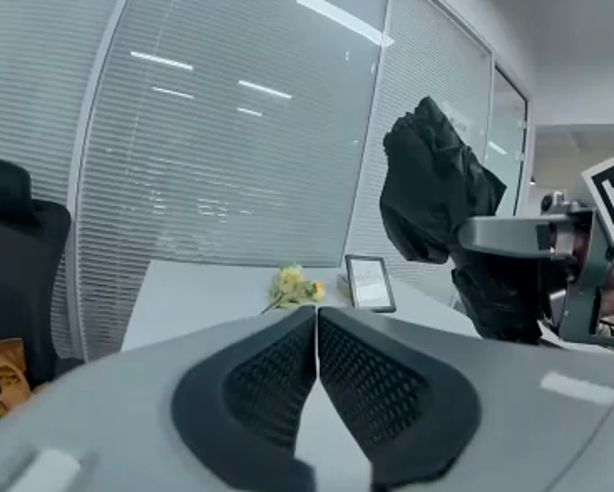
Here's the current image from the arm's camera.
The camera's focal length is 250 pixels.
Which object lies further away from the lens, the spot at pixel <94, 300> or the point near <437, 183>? spot at pixel <94, 300>
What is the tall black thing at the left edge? It looks like an office chair.
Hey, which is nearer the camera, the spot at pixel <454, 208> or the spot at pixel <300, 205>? spot at pixel <454, 208>
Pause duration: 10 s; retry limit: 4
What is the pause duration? 10 s
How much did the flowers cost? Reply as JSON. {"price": null, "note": "can't tell from the photo"}
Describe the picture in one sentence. A dark gripper points at a white table holding yellow flowers and a framed, tablet-like item, with another robotic arm holding something black and crumpled on the right, in front of glass walls with blinds.
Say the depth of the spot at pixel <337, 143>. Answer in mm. 1011
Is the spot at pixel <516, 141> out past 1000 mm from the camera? Yes
